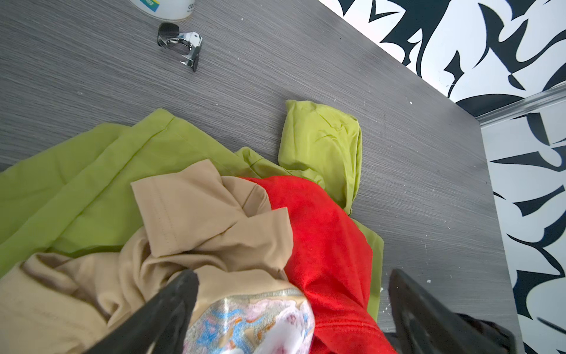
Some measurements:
To narrow the gripper's gap from the beige cloth near (215, 230), is a move to the left or to the right needed?
left
in this photo, which way does the red cloth near (329, 264) have to slide to end up at the beige cloth near (215, 230): right or left?
left
If the gripper travels 6 inches the way it's pointing, do its fingertips pass the point level with the red cloth near (329, 264)? True or false?
true
Does forward motion of 1 inch put the gripper's fingertips on the near side of the point level with the beige cloth near (215, 230)? True or false?
true
